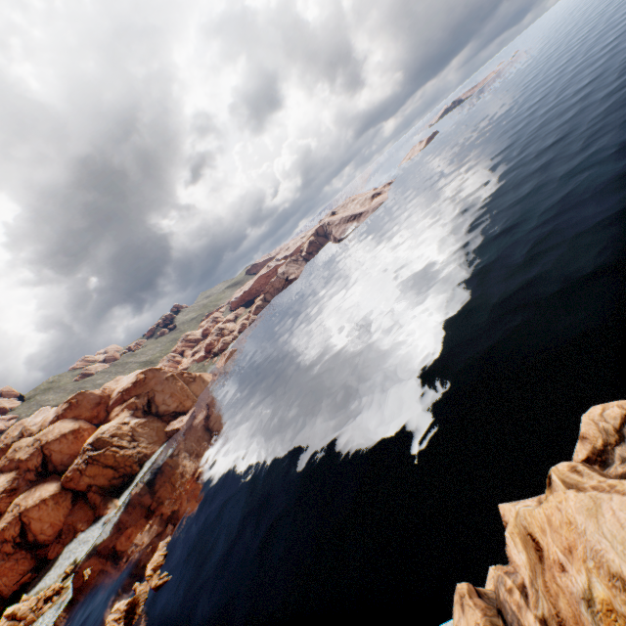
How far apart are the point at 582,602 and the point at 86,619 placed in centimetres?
7051

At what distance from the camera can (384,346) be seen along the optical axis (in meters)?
46.3

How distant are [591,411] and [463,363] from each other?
2175cm

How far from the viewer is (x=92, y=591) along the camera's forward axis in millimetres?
53219

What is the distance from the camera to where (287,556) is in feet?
98.3

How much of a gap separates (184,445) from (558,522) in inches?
3362

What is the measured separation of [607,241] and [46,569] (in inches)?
4776

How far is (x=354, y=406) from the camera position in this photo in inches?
1593

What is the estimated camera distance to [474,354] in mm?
32500

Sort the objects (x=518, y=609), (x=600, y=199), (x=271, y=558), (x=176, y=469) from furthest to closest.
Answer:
1. (x=176, y=469)
2. (x=600, y=199)
3. (x=271, y=558)
4. (x=518, y=609)

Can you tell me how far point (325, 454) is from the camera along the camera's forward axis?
37.3 metres

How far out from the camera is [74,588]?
59375 millimetres

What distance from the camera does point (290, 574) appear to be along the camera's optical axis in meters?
28.1

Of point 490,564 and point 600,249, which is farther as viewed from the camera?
point 600,249

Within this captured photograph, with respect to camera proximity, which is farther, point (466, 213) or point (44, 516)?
point (44, 516)

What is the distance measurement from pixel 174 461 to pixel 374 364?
5825 cm

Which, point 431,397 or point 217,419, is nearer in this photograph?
point 431,397

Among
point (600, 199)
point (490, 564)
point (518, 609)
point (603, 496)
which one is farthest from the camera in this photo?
point (600, 199)

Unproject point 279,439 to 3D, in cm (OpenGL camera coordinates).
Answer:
(-512, -1924, -4753)

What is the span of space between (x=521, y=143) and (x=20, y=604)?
139 meters

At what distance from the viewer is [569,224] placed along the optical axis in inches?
1480

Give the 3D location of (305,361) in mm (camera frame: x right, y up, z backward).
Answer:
(-1494, -9861, -63750)

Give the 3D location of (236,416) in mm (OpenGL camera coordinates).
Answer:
(-16681, -22419, -68000)
